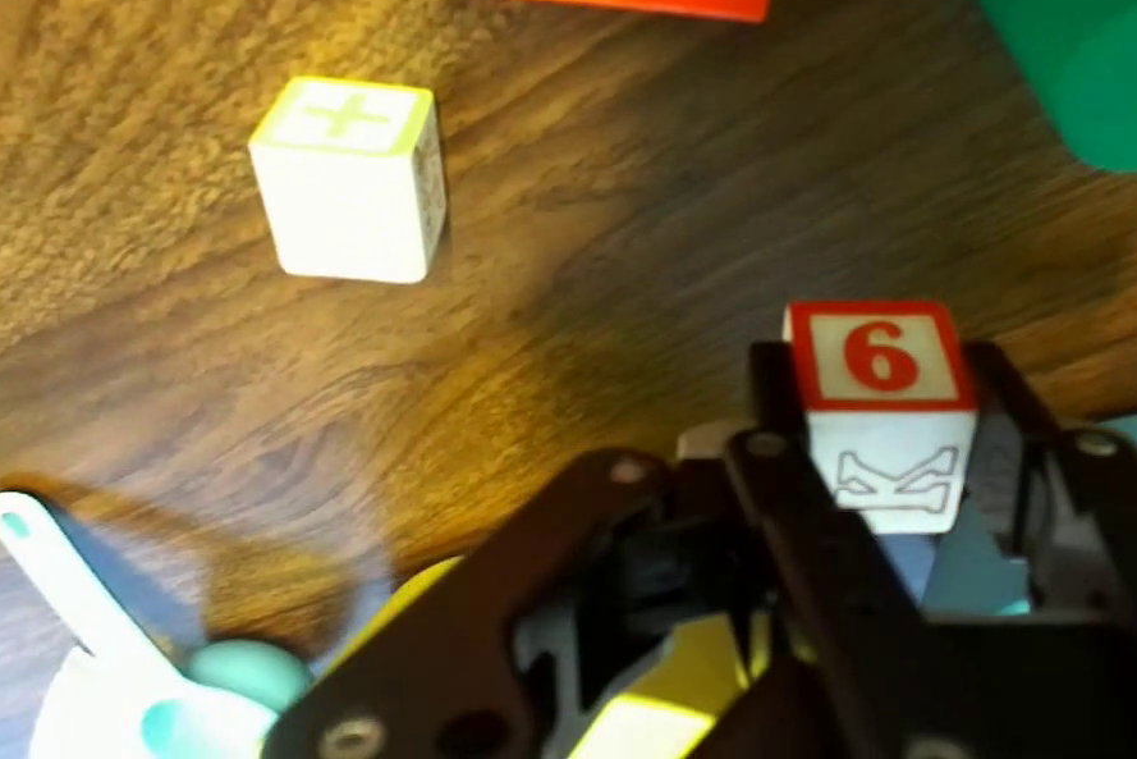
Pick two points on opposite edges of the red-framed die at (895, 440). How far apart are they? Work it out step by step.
Actual size: about 4.3 cm
Opposite edges: (867, 301), (915, 534)
Size in the image = sqrt((915 - 867)^2 + (534 - 301)^2) = 238 px
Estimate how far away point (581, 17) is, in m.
0.187
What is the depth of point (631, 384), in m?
0.256
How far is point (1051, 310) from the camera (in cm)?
23.8
